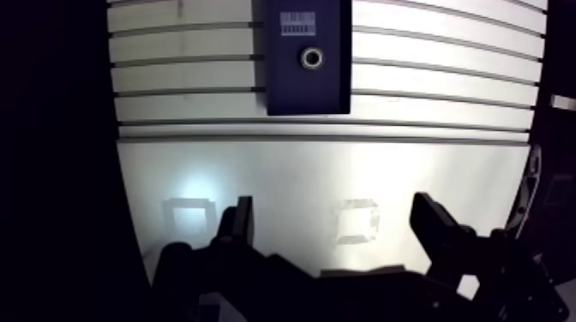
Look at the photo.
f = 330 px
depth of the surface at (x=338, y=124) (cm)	52.2
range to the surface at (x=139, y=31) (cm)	45.4
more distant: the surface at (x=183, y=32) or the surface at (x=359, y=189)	surface at (x=359, y=189)
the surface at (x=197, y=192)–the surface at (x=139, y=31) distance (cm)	28.6
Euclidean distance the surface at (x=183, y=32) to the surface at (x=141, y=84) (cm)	10.7
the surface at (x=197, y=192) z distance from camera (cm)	55.1
